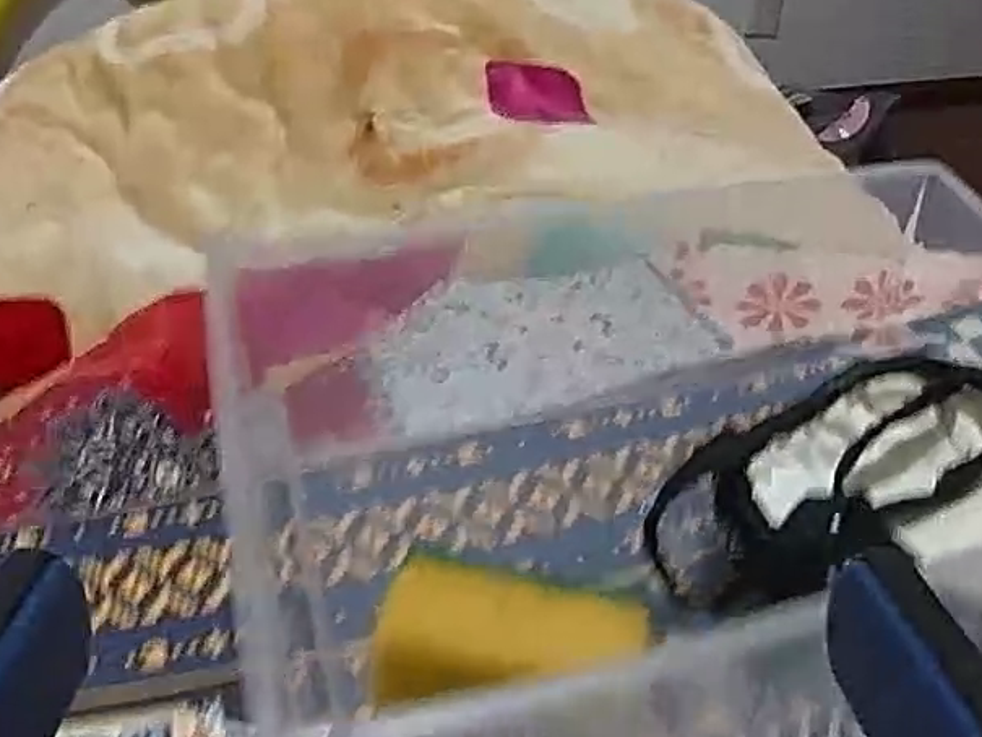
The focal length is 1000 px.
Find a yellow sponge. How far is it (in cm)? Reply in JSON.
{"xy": [508, 646], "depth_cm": 21.9}
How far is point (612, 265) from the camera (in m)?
0.322
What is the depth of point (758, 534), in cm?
24.1
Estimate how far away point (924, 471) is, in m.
0.280
